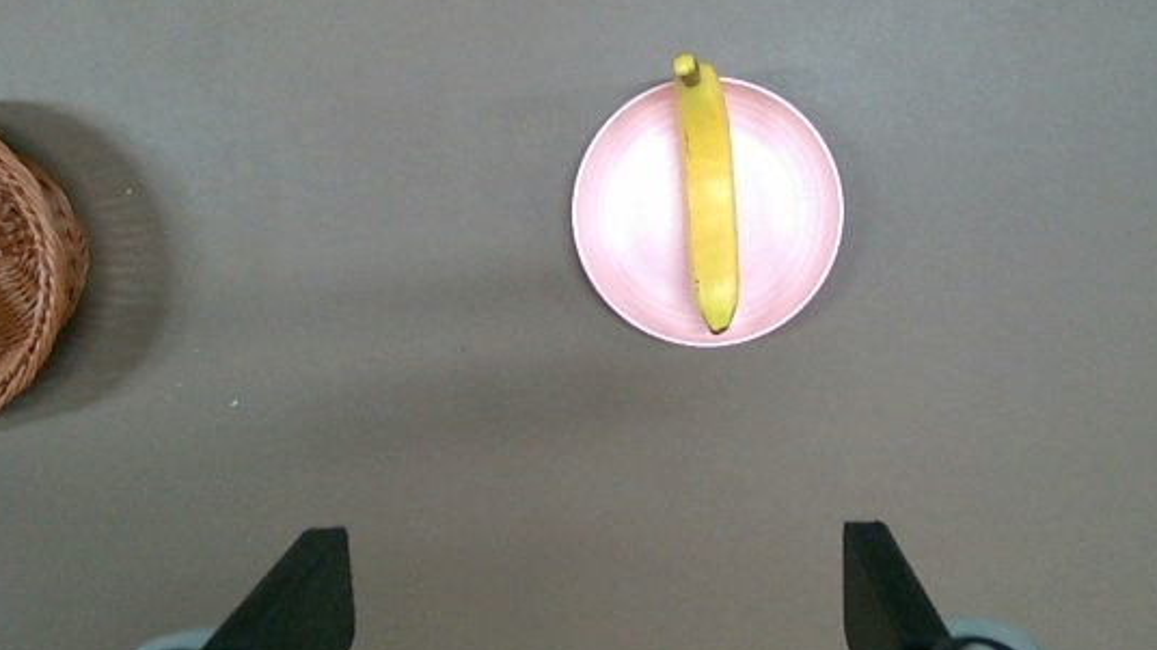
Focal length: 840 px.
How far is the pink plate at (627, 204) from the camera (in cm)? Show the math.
True span: about 19.7 cm
Edges: (573, 213), (842, 213)
Span in the image = 842 - 573 = 269 px
Distance = focal length * true span / span in the image = 840 * 19.7 / 269 = 61.5 cm
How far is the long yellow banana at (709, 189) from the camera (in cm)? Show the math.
True span: about 18.6 cm
Edges: (697, 62), (723, 331)
Span in the image = sqrt((723 - 697)^2 + (331 - 62)^2) = 270 px
Distance = focal length * true span / span in the image = 840 * 18.6 / 270 = 57.9 cm
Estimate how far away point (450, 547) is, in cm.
65.7
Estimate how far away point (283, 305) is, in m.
0.647
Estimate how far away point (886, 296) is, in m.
0.628
